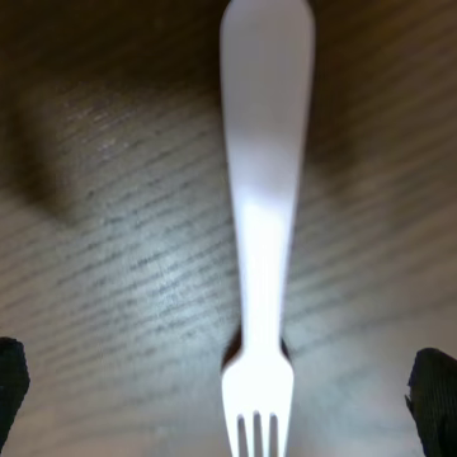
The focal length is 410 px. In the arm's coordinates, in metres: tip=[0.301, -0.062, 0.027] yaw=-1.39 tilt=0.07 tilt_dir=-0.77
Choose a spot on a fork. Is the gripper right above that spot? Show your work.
Fork: pixel (267, 26)
Spot straight below the gripper: (207, 286)
Offset right in the picture ≈ 0.015 m
Offset up in the picture ≈ 0.076 m
Picture right, in the arm's axes = (cos(yaw), sin(yaw)) = (cos(-1.39), sin(-1.39)) = (0.180, -0.984)
Picture up, in the arm's axes = (-sin(yaw), cos(yaw)) = (0.984, 0.180)
Move = offset right · picture right + offset up · picture up = 0.015 · (0.180, -0.984) + 0.076 · (0.984, 0.180) = (0.077, -0.001) m
Goal = tip + move = (0.301, -0.062) + (0.077, -0.001) = (0.378, -0.063) m
Length of the move = √(0.077² + (-0.001)²) = 0.077 m
Lined up (within 0.02 m)? 0.077 ≥ 0.02, so no
